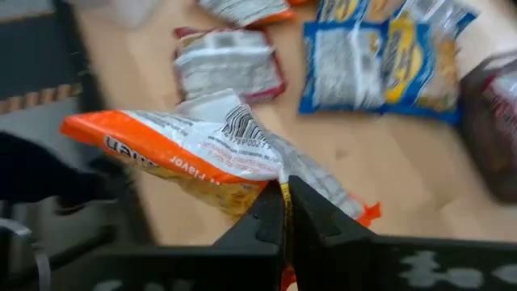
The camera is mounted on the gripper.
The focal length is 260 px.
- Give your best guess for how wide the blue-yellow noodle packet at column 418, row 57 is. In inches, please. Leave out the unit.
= 3.9
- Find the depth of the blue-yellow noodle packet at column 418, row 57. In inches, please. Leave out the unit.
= 14.0
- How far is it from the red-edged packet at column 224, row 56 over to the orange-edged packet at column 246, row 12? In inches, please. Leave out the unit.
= 3.1
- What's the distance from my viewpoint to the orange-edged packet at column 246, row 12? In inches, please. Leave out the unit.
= 14.2
